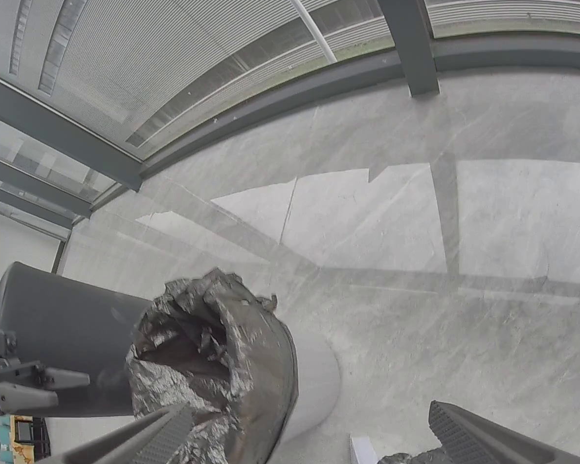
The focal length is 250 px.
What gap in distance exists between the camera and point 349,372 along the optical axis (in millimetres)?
354

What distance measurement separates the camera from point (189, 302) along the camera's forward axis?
0.835 ft

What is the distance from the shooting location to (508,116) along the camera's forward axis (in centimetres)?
36.9

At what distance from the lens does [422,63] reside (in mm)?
445

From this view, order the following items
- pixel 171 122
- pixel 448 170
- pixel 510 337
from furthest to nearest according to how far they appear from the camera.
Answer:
pixel 171 122
pixel 448 170
pixel 510 337

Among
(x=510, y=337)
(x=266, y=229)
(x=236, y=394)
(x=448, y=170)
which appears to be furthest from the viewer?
(x=266, y=229)

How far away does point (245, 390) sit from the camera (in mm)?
169

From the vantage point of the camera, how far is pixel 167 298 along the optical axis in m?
0.279

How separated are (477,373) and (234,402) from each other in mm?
313

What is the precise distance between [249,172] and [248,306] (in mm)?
580

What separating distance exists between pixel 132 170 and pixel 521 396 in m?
1.755

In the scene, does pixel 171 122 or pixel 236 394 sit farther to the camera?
pixel 171 122

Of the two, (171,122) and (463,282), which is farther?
(171,122)

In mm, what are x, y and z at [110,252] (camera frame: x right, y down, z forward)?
(-1056, 83, 1322)

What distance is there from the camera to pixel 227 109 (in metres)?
0.948

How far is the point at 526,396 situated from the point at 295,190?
22.67 inches

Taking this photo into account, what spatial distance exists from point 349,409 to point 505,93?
670 mm

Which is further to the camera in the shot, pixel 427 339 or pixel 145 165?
pixel 145 165

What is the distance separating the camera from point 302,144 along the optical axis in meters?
0.658

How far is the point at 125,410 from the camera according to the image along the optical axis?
42.9cm

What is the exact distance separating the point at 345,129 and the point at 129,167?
50.58 inches

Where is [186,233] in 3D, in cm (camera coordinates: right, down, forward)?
(-34.6, -0.1, 82.1)

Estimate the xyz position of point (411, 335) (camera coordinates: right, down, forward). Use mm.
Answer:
(179, 147, 327)
